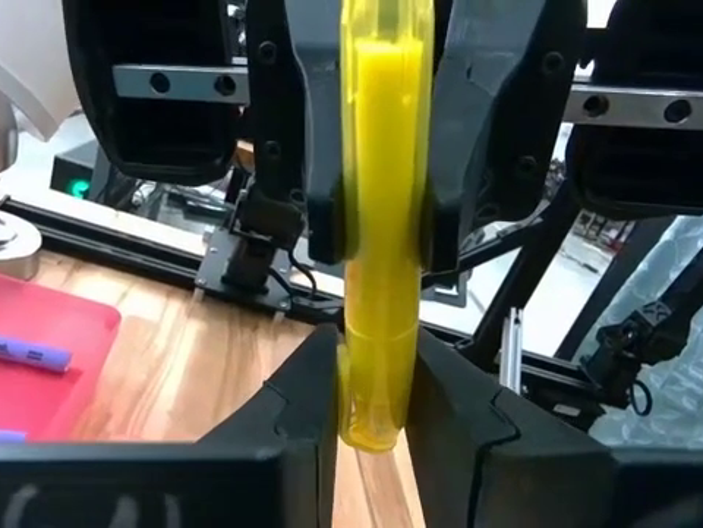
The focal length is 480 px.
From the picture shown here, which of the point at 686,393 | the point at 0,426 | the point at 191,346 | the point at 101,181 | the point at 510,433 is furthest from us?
the point at 686,393

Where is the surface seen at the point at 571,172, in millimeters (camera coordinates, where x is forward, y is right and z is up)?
(151, 69, 29)

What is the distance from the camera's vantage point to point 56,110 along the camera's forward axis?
36.4 centimetres

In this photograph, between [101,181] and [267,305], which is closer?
[267,305]

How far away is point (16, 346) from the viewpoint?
38.3 cm

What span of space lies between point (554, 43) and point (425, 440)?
3.61 inches

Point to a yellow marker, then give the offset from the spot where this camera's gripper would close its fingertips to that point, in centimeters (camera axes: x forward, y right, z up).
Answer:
(382, 220), offset (-4.0, -0.1, 2.6)

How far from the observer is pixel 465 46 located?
102 mm

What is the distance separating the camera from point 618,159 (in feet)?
0.469

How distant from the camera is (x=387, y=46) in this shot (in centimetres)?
6.0

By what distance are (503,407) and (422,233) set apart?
28 mm

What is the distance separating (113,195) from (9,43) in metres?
1.576

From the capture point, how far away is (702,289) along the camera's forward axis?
70.6cm

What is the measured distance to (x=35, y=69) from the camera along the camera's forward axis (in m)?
0.337

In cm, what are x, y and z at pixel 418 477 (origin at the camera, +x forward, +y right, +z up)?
(8.6, 1.2, -3.9)

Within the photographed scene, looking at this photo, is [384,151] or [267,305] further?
[267,305]

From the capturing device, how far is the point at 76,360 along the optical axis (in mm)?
408

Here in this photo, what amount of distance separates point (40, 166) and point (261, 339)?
6.405ft
